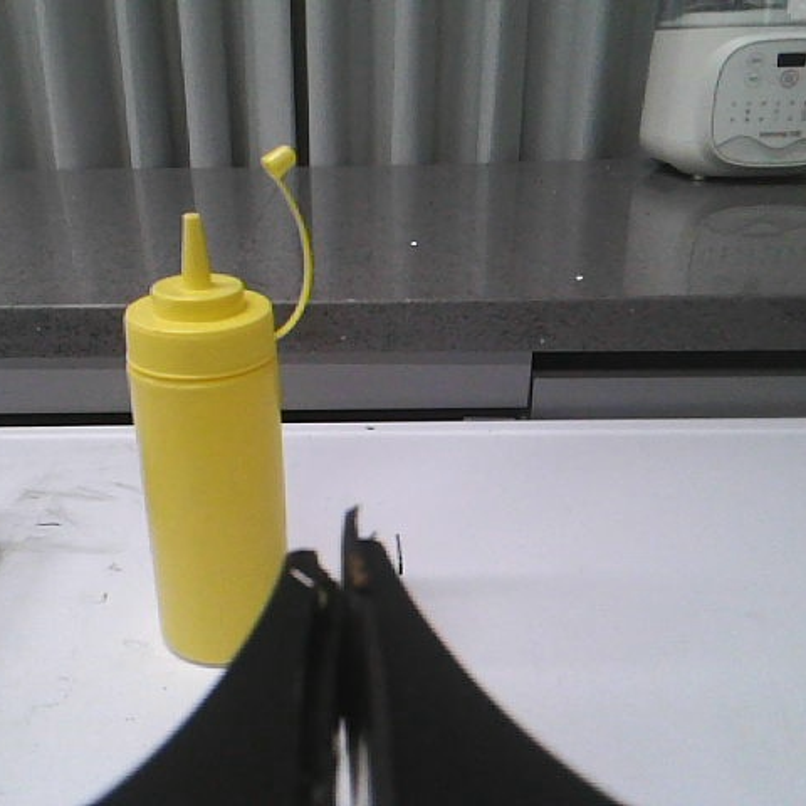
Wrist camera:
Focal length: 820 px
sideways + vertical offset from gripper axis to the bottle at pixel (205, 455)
To line the gripper up with the bottle at pixel (205, 455) in its own frame, it should move 5.2 cm to the left and 7.4 cm down.
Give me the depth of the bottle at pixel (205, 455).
Relative to the camera, the bottle at pixel (205, 455) sits at a depth of 33.4 cm.
